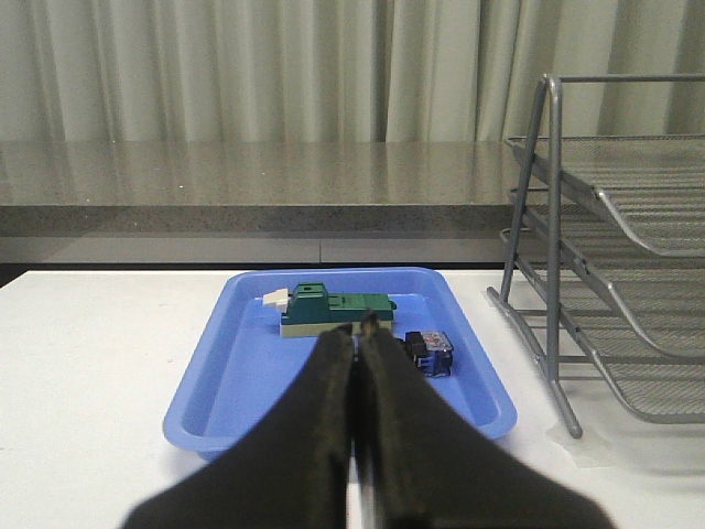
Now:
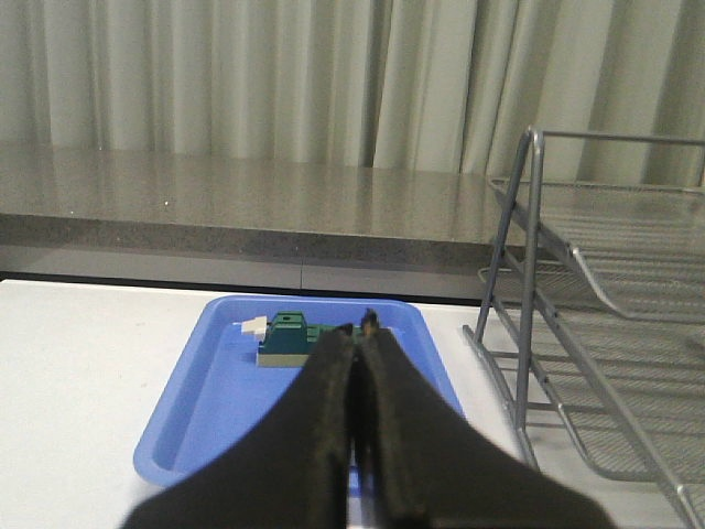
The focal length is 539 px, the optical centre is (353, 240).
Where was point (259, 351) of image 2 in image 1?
[282, 322]
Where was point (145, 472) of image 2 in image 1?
[177, 440]
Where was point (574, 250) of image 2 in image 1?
[600, 193]
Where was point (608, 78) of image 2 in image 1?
[623, 32]
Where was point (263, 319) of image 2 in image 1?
[284, 291]
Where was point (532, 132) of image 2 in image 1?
[549, 79]
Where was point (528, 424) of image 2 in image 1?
[561, 378]
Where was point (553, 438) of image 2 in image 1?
[590, 389]
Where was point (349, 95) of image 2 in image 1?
[357, 69]
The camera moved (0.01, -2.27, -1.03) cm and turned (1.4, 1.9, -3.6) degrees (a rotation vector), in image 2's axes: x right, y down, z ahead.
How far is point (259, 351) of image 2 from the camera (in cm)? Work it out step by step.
Match in image 1: (282, 322)
Lens distortion: small
Without the rotation = (282, 322) rotated by (-1.4, -1.9, 3.6) degrees = (258, 331)
Shift in y = 331 − 351 = -20 px
Pixels from centre = 331 − 240 = 91 px
Depth = (focal length × move down − pixels from centre × move ahead) ÷ shift = (539 × (-2.27) − 91 × (-1.03)) ÷ (-20) = (-1223.53 − (-93.73)) ÷ (-20) = -1129.8 ÷ (-20) = 56.5 cm
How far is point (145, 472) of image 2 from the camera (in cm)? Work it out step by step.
Match in image 1: (177, 440)
Lens distortion: small
Without the rotation = (177, 440) rotated by (-1.4, -1.9, 3.6) degrees = (142, 445)
Shift in y = 445 − 472 = -27 px
Pixels from centre = 445 − 240 = 205 px
Depth = (focal length × move down − pixels from centre × move ahead) ÷ shift = (539 × (-2.27) − 205 × (-1.03)) ÷ (-27) = (-1223.53 − (-211.15)) ÷ (-27) = -1012.38 ÷ (-27) = 37.5 cm
